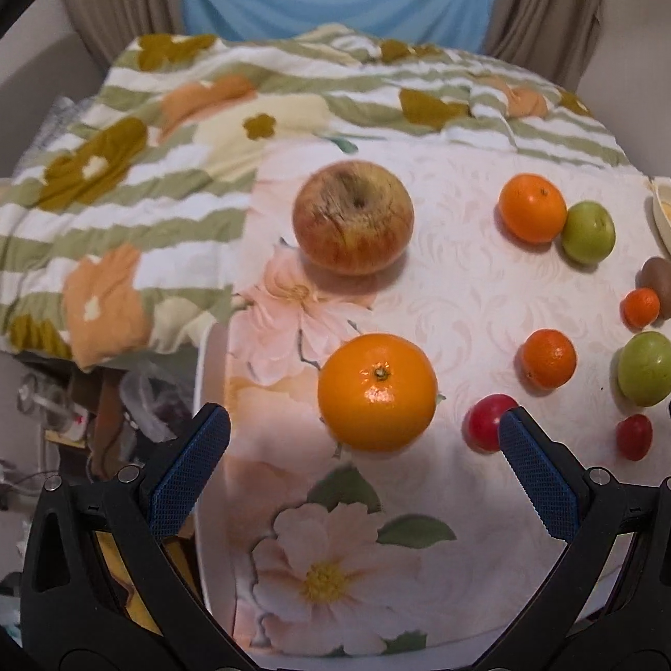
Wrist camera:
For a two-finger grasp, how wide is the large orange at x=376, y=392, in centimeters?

5.6

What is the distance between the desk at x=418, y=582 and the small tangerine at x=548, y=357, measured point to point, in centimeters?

15.0

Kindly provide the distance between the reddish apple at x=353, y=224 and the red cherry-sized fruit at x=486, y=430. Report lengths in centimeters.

12.8

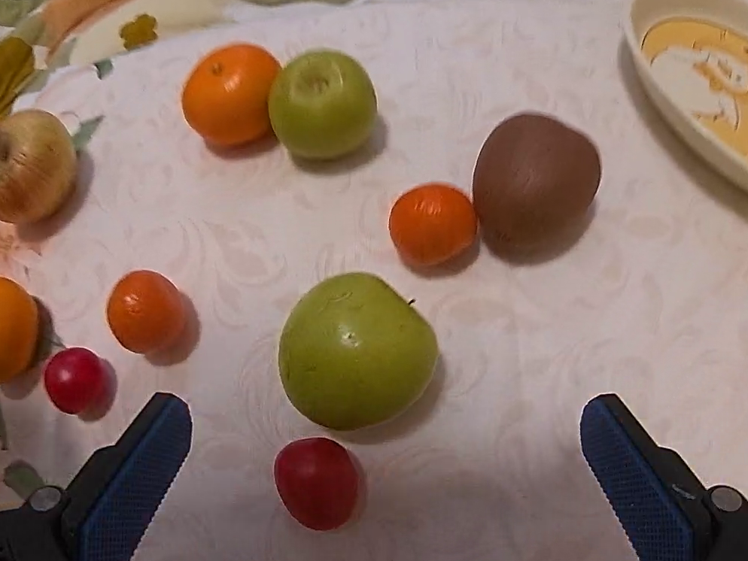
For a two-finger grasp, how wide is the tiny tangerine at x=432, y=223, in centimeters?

3.5

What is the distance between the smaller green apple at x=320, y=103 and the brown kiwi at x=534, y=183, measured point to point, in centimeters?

9.8

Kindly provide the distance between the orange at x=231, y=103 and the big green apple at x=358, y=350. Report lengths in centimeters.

14.4

